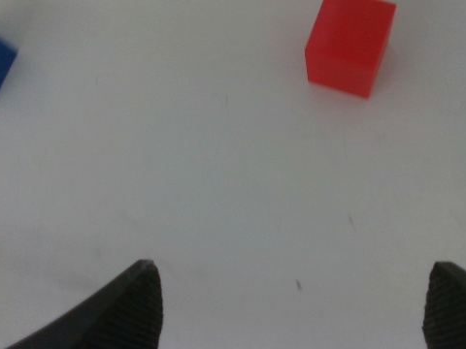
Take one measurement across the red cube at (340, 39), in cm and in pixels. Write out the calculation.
Actual size: about 5.2 cm
Endpoints: (312, 31), (383, 52)
Size in the image = sqrt((383 - 312)^2 + (52 - 31)^2) = 74 px
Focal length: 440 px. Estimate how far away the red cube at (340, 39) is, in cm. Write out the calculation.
Distance from the camera = focal length * actual size / size in the image = 440 * 5.2 / 74 = 30.9 cm
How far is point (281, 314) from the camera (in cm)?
32.7
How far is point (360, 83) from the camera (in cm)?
33.0
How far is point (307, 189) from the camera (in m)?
0.347
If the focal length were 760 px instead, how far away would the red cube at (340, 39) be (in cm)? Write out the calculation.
Distance from the camera = focal length * actual size / size in the image = 760 * 5.2 / 74 = 53.4 cm
